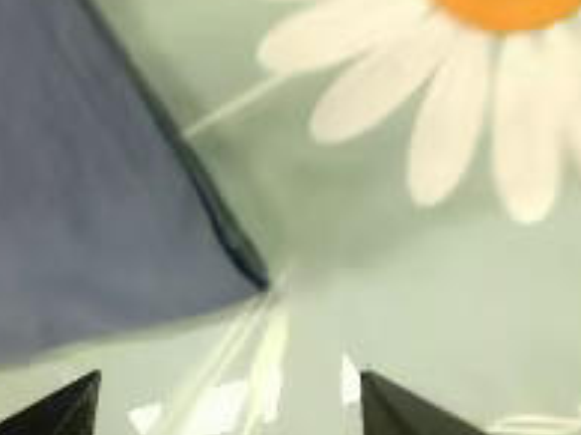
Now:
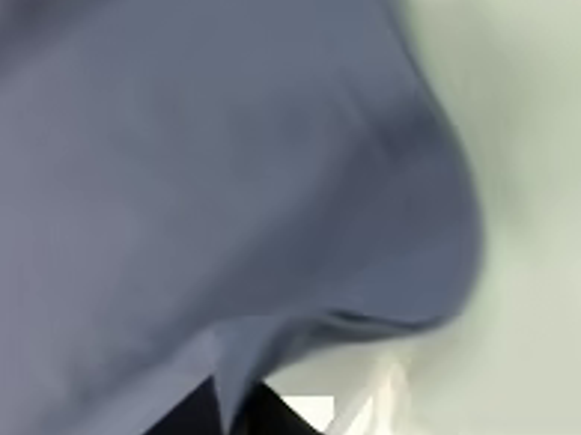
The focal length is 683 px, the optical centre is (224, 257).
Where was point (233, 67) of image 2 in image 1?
out of view
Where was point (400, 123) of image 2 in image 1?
out of view
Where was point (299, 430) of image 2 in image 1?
on the gripper
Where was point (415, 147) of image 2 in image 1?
out of view
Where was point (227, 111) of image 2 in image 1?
out of view
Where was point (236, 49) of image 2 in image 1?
out of view
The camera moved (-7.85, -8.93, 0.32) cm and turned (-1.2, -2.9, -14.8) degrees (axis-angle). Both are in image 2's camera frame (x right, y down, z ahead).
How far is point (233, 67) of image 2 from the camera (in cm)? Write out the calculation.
In image 1: out of view, so can't triangulate
Depth ≈ 20.0 cm
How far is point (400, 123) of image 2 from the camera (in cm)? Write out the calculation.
In image 1: out of view, so can't triangulate
Depth ≈ 18.5 cm
